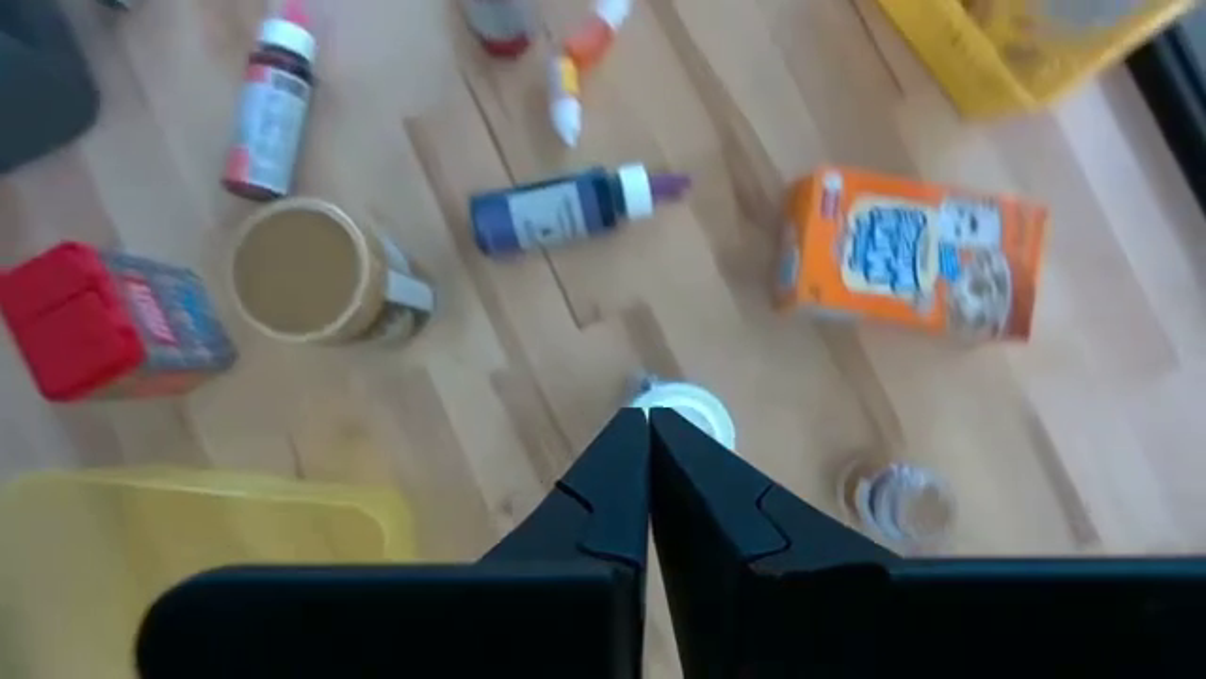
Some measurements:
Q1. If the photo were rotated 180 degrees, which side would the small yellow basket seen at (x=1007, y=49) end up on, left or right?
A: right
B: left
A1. B: left

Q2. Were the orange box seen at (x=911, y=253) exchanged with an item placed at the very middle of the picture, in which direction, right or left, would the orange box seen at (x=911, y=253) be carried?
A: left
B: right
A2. A: left

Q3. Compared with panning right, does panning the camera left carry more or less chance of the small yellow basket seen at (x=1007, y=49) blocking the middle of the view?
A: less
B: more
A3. A: less

